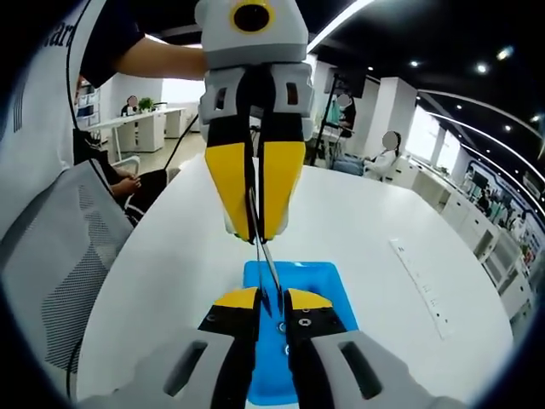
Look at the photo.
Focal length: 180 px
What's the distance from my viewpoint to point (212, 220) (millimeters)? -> Looks like 341 millimeters.
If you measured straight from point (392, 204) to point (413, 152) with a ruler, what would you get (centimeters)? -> I get 467.9 centimeters.
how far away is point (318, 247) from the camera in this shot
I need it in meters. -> Depth: 0.330 meters.
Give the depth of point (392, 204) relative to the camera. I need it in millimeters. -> The camera is 587 millimeters from point (392, 204).
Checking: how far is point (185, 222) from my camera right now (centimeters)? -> Maybe 31.7 centimeters.
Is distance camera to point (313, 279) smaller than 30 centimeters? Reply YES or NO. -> YES
